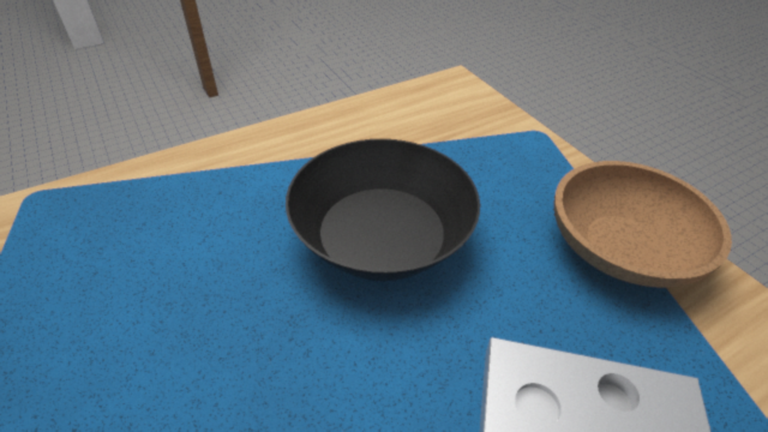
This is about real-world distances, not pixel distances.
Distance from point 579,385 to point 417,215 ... 13.6 centimetres
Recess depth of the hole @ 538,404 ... 0.4 centimetres
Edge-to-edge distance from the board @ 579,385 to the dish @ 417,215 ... 4.5 centimetres
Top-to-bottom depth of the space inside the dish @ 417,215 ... 2.8 centimetres
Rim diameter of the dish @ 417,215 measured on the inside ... 10.8 centimetres
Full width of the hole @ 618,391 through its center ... 1.8 centimetres
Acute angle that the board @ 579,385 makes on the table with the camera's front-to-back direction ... 79°
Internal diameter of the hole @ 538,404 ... 2.0 centimetres
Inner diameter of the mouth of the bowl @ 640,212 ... 8.8 centimetres
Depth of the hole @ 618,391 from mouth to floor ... 1.0 centimetres
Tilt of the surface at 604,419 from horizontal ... 0°
